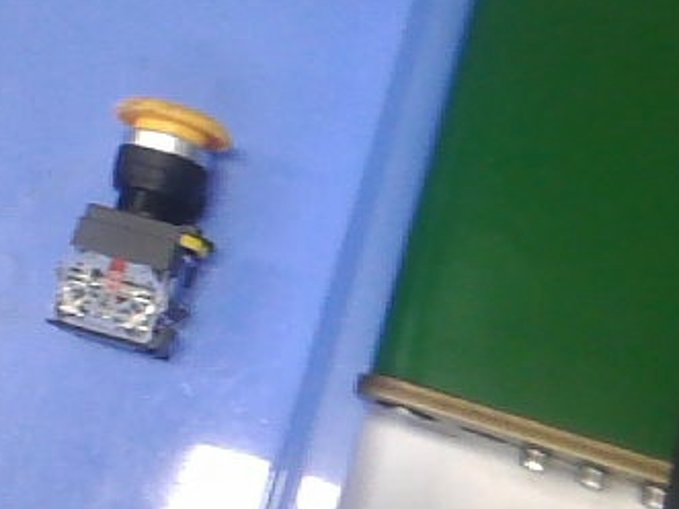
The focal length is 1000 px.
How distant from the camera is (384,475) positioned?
1.021 ft

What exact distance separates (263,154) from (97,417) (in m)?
0.102

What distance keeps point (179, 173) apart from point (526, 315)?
0.120 metres

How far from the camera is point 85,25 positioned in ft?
1.185

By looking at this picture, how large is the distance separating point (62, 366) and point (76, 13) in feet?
0.424

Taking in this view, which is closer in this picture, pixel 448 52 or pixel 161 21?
pixel 448 52

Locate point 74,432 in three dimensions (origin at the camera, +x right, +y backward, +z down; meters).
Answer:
(-0.084, -0.319, 0.056)

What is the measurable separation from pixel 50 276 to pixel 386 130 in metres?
0.122

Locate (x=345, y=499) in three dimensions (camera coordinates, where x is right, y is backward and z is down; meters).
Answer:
(0.002, -0.310, 0.075)

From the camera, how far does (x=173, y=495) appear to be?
0.311 metres

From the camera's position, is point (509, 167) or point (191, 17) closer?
point (509, 167)

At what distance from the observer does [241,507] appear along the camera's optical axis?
1.012 feet

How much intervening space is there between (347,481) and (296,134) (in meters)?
0.122

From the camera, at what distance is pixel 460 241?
0.847ft

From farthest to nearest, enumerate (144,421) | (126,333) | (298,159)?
1. (298,159)
2. (144,421)
3. (126,333)

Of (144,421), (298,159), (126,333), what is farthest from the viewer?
(298,159)

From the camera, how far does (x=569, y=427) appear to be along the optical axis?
243 millimetres

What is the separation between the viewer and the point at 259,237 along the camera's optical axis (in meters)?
0.333

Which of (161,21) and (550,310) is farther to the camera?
(161,21)

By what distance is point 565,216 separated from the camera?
0.846ft

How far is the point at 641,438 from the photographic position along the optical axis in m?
0.241

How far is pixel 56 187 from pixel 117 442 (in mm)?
91

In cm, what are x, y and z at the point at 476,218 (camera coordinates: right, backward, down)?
(3.5, -26.0, -0.9)
